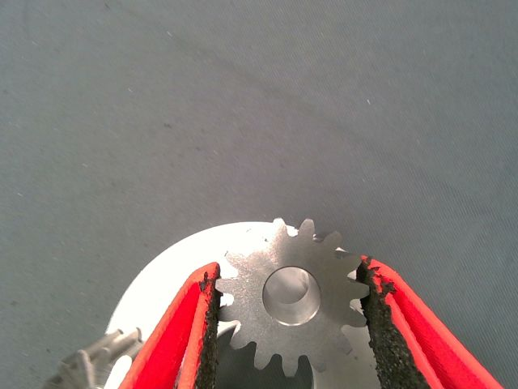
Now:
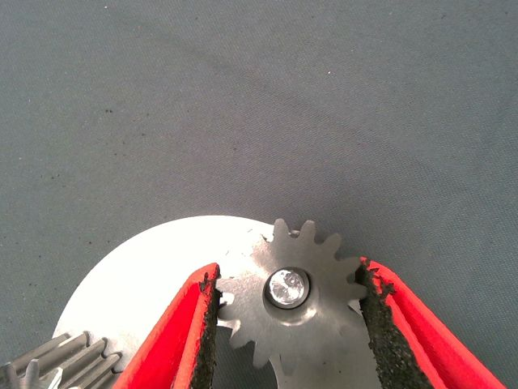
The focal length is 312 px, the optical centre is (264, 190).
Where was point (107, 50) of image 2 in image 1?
[167, 71]
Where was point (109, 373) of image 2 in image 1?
hidden
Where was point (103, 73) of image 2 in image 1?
[163, 91]
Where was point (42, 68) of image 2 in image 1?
[108, 84]
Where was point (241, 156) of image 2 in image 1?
[287, 172]
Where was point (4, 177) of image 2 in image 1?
[69, 181]
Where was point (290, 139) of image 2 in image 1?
[332, 159]
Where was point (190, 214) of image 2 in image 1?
[240, 223]
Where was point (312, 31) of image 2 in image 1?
[353, 63]
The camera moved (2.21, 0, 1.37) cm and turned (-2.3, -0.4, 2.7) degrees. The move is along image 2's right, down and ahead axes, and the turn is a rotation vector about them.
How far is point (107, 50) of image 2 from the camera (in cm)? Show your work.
Same point in image 1: (167, 71)
Lens distortion: small
Without the rotation = (167, 71) rotated by (2.3, 0.4, -2.7) degrees = (162, 61)
Shift in x = 162 - 107 = 55 px
Pixels from centre = 162 - 264 = -102 px
Depth = (focal length × move right - pixels from centre × move ahead) / shift = (312 × 2.21 - (-102) × 1.37) / 55 = (689.52 - (-139.74)) / 55 = 829.26 / 55 = 15.1 cm
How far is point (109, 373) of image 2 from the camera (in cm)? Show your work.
Same point in image 1: hidden, so can't triangulate
Depth ≈ 11.8 cm
